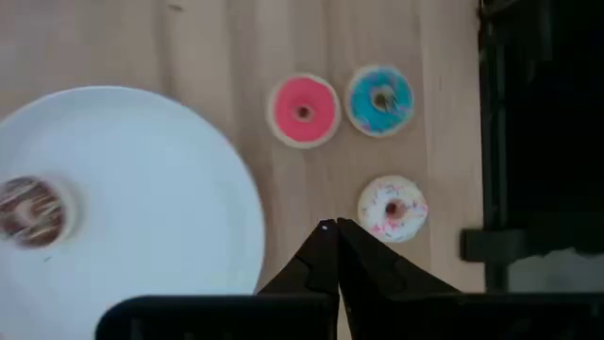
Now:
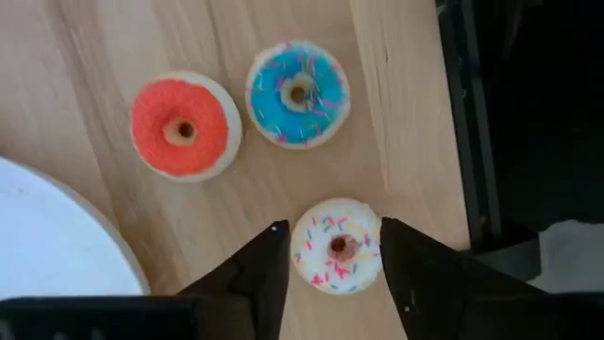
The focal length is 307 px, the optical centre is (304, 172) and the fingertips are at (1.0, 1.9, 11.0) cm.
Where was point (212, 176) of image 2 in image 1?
[317, 145]
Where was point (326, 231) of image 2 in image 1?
[387, 194]
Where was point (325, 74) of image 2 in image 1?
[402, 89]
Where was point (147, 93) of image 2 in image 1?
[288, 85]
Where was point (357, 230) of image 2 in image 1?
[408, 197]
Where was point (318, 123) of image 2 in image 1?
[393, 121]
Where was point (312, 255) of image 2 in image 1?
[375, 209]
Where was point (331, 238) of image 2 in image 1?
[388, 201]
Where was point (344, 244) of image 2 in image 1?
[396, 208]
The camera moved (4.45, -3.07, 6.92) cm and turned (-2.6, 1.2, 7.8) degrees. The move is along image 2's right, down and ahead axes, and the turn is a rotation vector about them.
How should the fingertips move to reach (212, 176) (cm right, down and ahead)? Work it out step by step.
Match in image 1: (317, 145)
Lens distortion: small
Without the rotation = (317, 145) rotated by (2.6, -1.2, -7.8) degrees = (306, 130)
Shift in x = 306 - 212 = 94 px
Pixels from centre = 306 - 304 = 2 px
Depth = (focal length * move right - pixels from centre * move ahead) / shift = (307 * 4.45 - 2 * 6.92) / 94 = (1366.15 - 13.84) / 94 = 1352.31 / 94 = 14.4 cm
Right of the camera = (x - centre x) * depth / focal length = (212 - 304) * 14.4 / 307 = -4.3 cm
Down from the camera = (y - centre y) * depth / focal length = (176 - 172) * 14.4 / 307 = 0.2 cm
Offset = (right, down, depth) - fingertips = (-4.3, 0.2, 14.4) - (1.0, 1.9, 11.0) = (-5.3, -1.7, 3.4) cm
Between the fingers? no
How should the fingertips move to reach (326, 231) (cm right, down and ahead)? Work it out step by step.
Match in image 1: (387, 194)
Lens distortion: small
Without the rotation = (387, 194) rotated by (2.6, -1.2, -7.8) degrees = (381, 169)
Shift in y = 169 - 231 = -62 px
Pixels from centre = 169 - 172 = -3 px
Depth = (focal length * move down - pixels from centre * move ahead) / shift = (307 * (-3.07) - (-3) * 6.92) / (-62) = (-942.49 - (-20.76)) / (-62) = -921.73 / (-62) = 14.9 cm
Right of the camera = (x - centre x) * depth / focal length = (326 - 304) * 14.9 / 307 = 1.1 cm
Down from the camera = (y - centre y) * depth / focal length = (231 - 172) * 14.9 / 307 = 2.9 cm
Offset = (right, down, depth) - fingertips = (1.1, 2.9, 14.9) - (1.0, 1.9, 11.0) = (0.1, 1.0, 3.9) cm
Between the fingers? no
